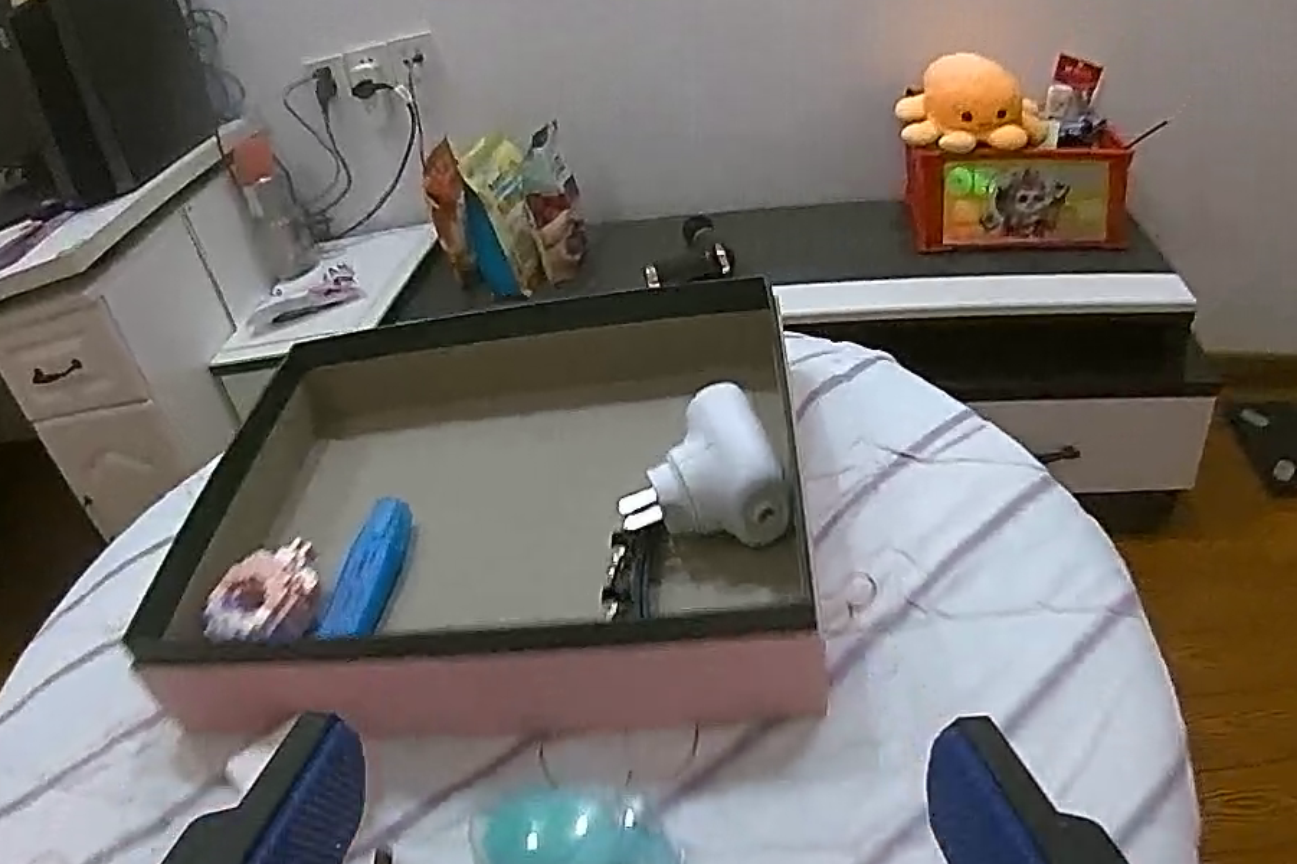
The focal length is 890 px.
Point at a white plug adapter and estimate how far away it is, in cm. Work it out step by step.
Location: (724, 464)
Edges: (687, 412), (747, 546)
Size in the image = √((747 - 687)² + (546 - 412)²) = 147 px
Actual size ≈ 6.3 cm
Depth = focal length · actual size / size in the image = 890 · 6.3 / 147 = 38.1 cm
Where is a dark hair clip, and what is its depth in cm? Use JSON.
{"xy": [626, 572], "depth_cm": 36.9}
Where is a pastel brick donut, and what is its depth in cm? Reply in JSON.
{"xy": [264, 596], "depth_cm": 38.8}
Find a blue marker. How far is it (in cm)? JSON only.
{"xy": [367, 572], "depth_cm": 39.2}
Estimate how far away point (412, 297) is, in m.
1.37
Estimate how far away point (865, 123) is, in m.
1.31
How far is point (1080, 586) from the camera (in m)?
0.34
